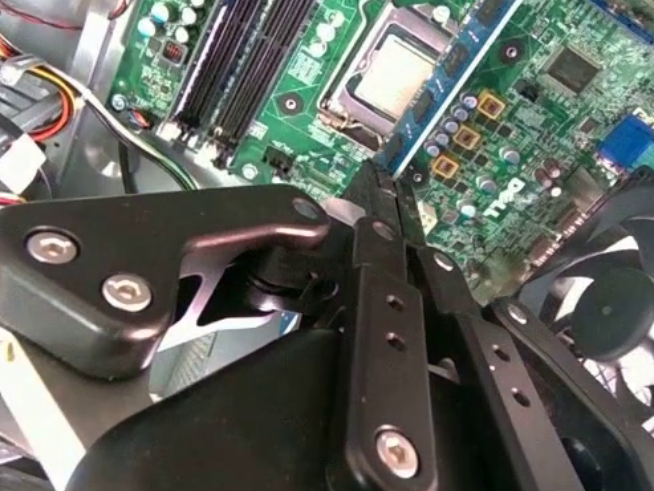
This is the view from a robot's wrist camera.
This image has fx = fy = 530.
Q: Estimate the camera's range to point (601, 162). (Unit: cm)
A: Around 26.0 centimetres
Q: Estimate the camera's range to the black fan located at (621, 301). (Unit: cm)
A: Around 18.9 centimetres
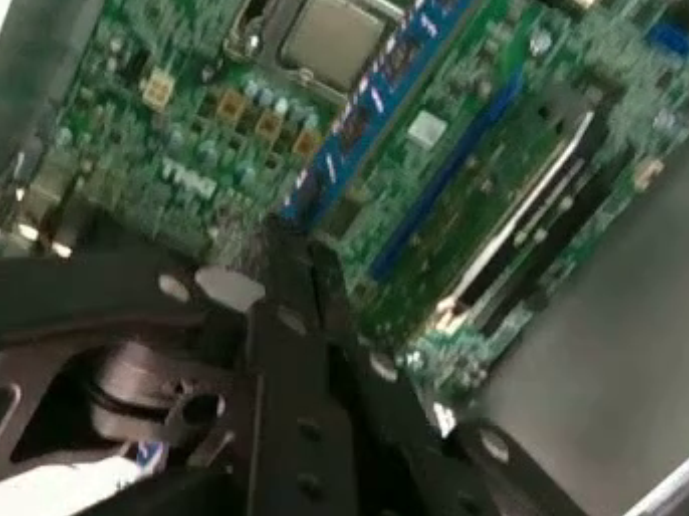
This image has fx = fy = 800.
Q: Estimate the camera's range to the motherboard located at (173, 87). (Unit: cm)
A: Around 33.8 centimetres
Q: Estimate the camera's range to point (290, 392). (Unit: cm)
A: Around 10.2 centimetres
